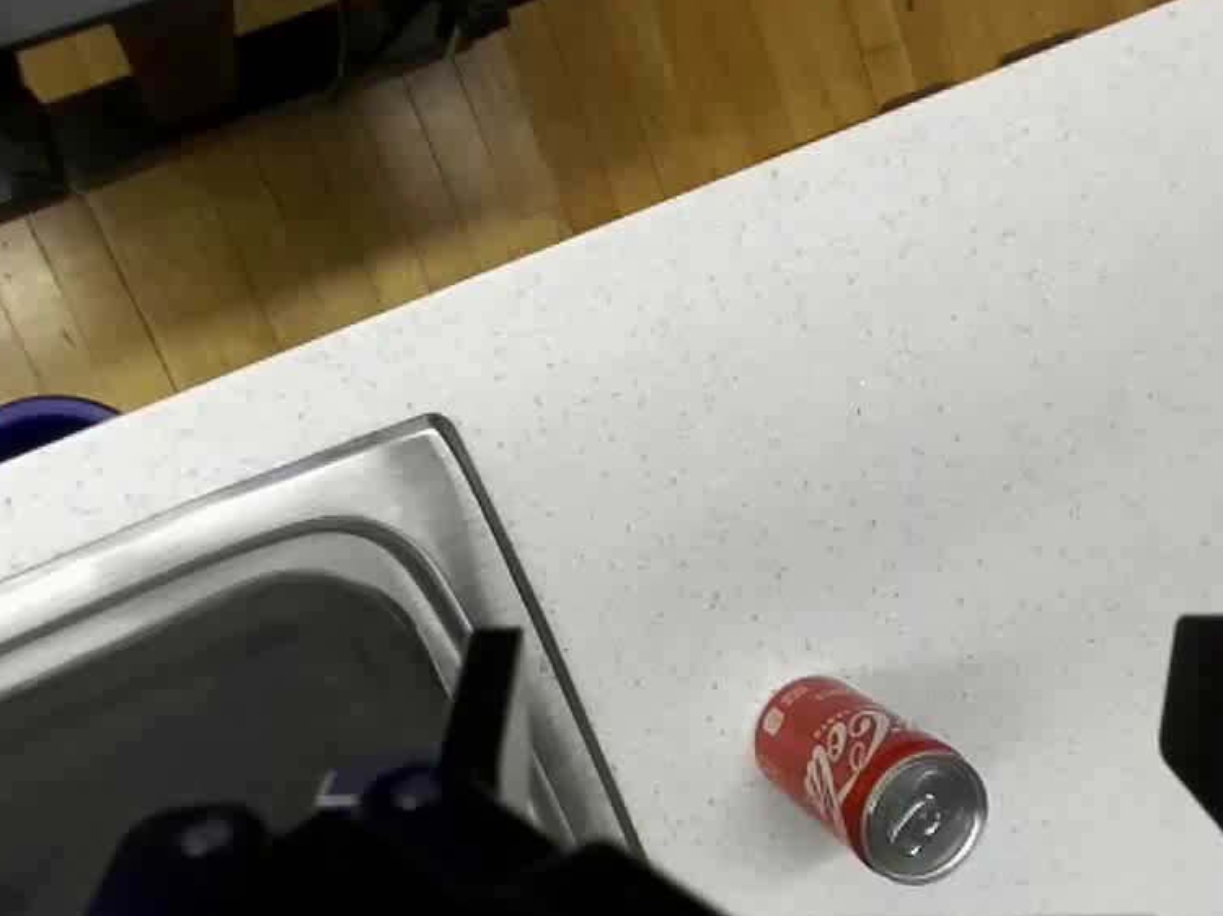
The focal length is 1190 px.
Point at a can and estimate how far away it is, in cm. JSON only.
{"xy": [891, 788], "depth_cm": 44.8}
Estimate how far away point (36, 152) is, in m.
1.112
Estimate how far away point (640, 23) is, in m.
1.373
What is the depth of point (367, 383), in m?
0.469
